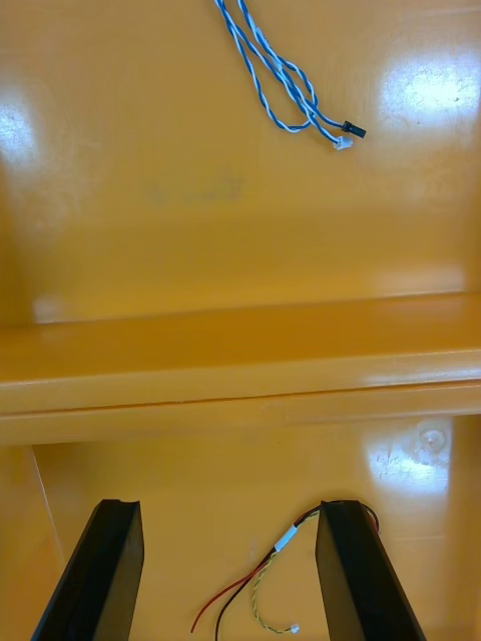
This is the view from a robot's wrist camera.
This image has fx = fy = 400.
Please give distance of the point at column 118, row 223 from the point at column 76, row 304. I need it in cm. 5.2
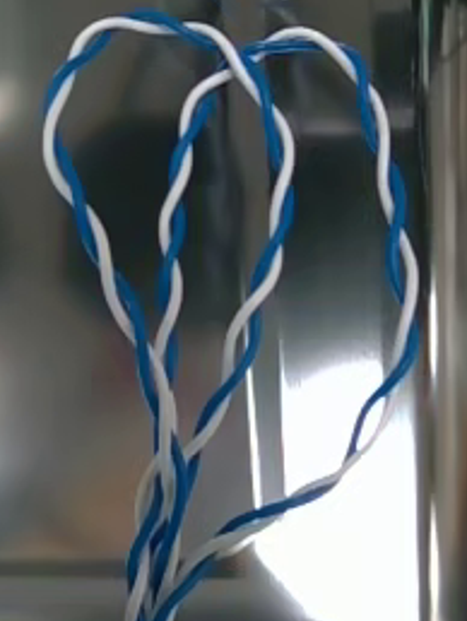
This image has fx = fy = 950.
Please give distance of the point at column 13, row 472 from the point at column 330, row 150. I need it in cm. 8.1
